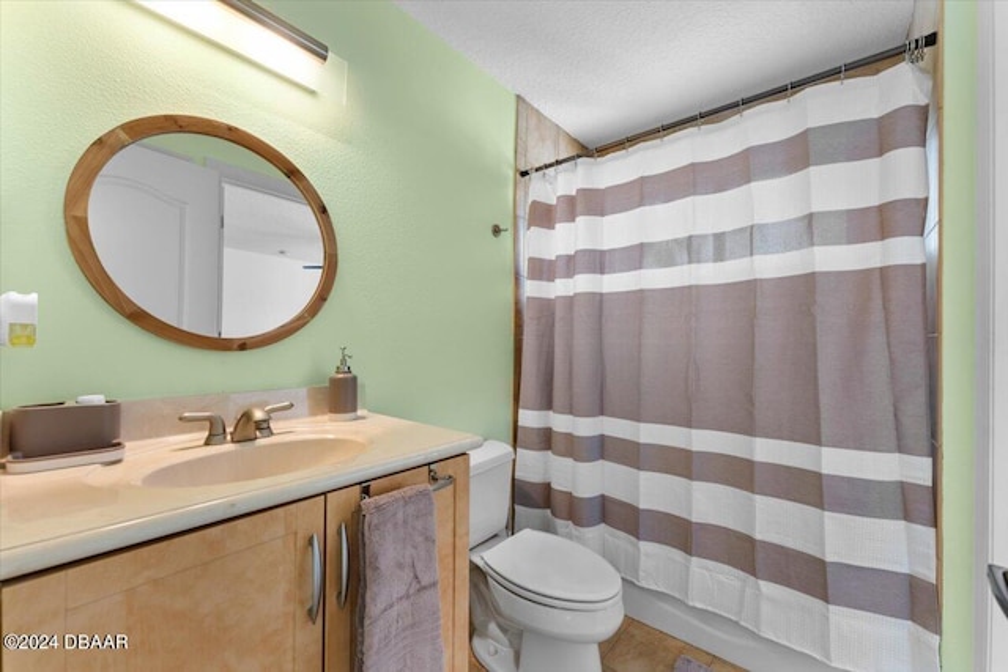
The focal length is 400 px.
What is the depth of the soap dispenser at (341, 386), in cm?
120.0
